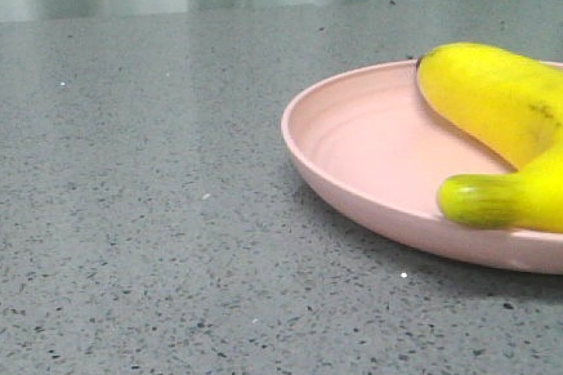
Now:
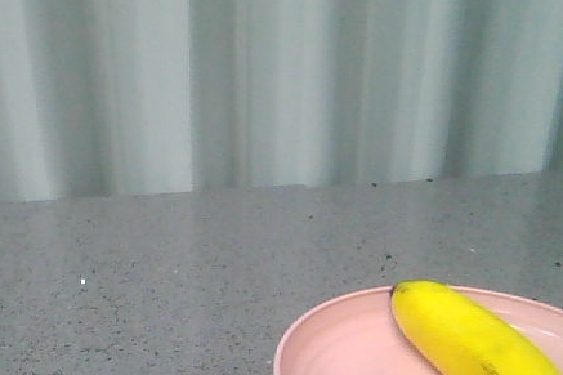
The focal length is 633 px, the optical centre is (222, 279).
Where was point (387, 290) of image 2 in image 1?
[412, 64]
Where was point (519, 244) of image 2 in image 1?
[557, 45]
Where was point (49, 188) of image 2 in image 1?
[27, 10]
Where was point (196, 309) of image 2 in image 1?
[192, 103]
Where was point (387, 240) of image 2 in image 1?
[408, 45]
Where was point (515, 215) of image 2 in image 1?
[551, 23]
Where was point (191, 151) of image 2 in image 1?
out of view
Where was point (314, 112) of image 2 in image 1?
out of view
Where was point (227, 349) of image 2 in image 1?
[228, 134]
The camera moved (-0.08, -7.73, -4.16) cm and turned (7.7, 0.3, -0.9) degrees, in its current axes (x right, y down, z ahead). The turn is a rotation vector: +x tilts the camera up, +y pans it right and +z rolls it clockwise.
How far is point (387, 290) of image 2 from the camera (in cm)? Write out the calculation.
In image 1: (412, 64)
Lens distortion: small
Without the rotation = (412, 64) rotated by (-7.7, -0.3, 0.9) degrees = (404, 158)
Disparity in y = 158 − 290 = -132 px
Pixels from centre = 158 − 279 = -121 px
Depth = (focal length × move down − pixels from centre × move ahead) / disparity = (633 × (-7.73) − (-121) × (-4.16)) / (-132) = (-4893.09 − 503.36) / (-132) = -5396.45 / (-132) = 40.9 cm
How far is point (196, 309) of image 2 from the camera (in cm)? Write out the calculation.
In image 1: (192, 103)
Lens distortion: small
Without the rotation = (192, 103) rotated by (-7.7, -0.3, 0.9) degrees = (192, 191)
Disparity in y = 191 − 309 = -118 px
Pixels from centre = 191 − 279 = -88 px
Depth = (focal length × move down − pixels from centre × move ahead) / disparity = (633 × (-7.73) − (-88) × (-4.16)) / (-118) = (-4893.09 − 366.08) / (-118) = -5259.17 / (-118) = 44.6 cm
